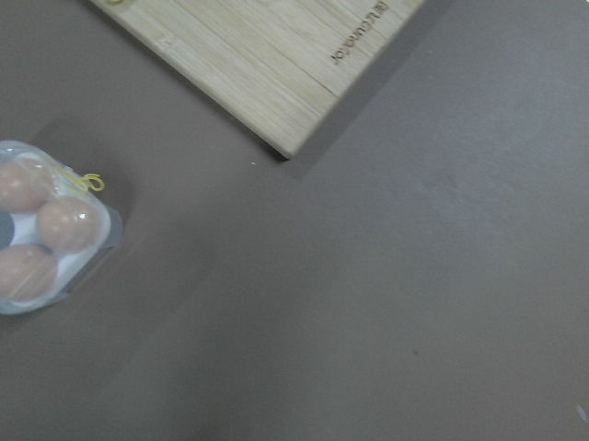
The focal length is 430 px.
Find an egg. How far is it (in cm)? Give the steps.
Position in the image: (28, 265)
Endpoints: (28, 244), (28, 300)
Apparent span = 300 - 244 = 56 px
Physical span ≈ 4.0 cm
Depth = focal length × physical span / apparent span = 430 × 4.0 / 56 = 30.7 cm
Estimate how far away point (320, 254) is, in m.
0.359
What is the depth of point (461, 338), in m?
0.355
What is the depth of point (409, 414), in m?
0.347
